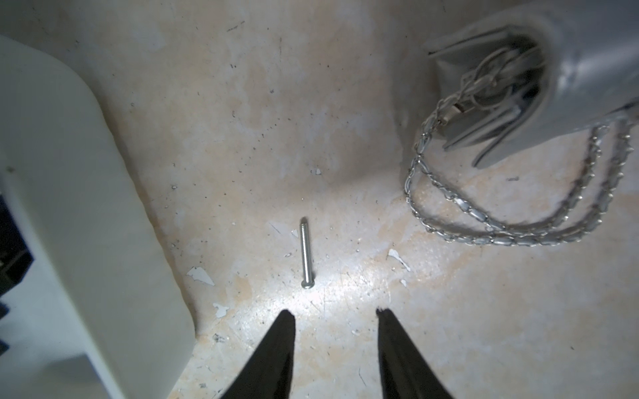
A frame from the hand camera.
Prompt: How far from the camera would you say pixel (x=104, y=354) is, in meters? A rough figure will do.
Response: Pixel (x=104, y=354) has a depth from the camera of 0.10 m.

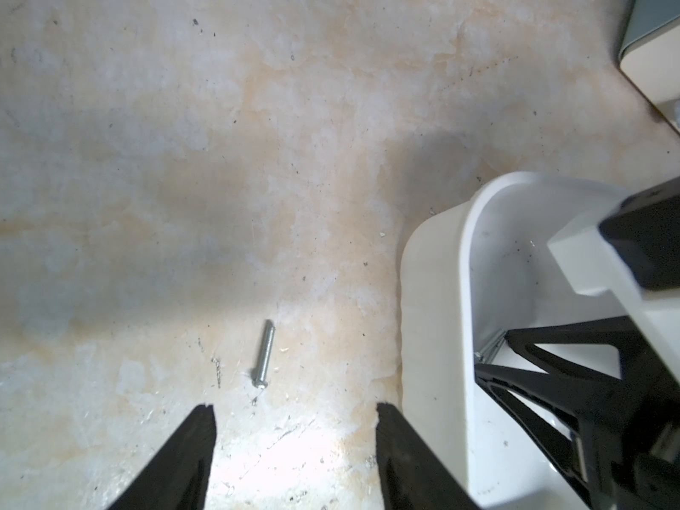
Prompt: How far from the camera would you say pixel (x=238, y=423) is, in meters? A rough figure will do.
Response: Pixel (x=238, y=423) has a depth from the camera of 0.16 m.

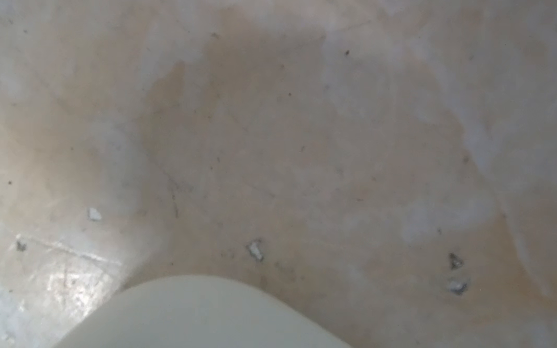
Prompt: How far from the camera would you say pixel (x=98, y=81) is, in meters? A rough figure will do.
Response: Pixel (x=98, y=81) has a depth from the camera of 0.09 m.

